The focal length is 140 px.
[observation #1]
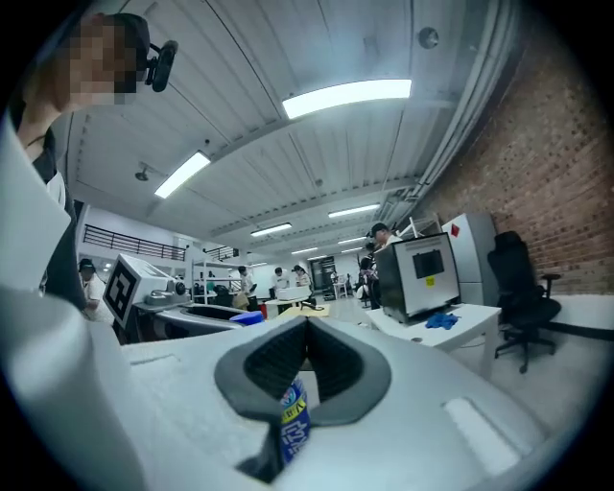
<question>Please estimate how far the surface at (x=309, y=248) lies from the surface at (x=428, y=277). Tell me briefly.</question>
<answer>Estimated: 4.08 meters.</answer>
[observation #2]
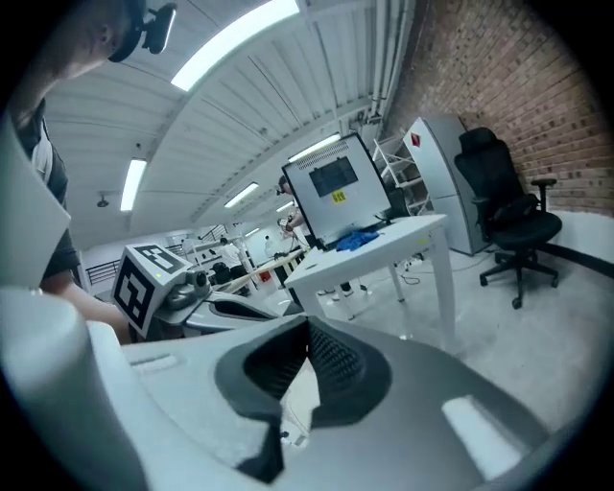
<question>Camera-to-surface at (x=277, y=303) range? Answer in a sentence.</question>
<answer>That's 2.42 meters.</answer>
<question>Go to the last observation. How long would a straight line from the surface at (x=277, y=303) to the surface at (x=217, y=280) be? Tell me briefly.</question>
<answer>About 2.03 meters apart.</answer>
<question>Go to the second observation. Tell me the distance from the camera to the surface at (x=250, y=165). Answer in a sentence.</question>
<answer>It's roughly 2.87 meters from the lens.</answer>
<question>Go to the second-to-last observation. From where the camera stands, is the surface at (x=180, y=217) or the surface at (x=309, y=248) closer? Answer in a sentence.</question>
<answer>The surface at (x=180, y=217) is closer to the camera.</answer>
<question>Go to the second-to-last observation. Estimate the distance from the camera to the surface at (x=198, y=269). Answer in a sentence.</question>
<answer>The depth is 3.23 meters.</answer>
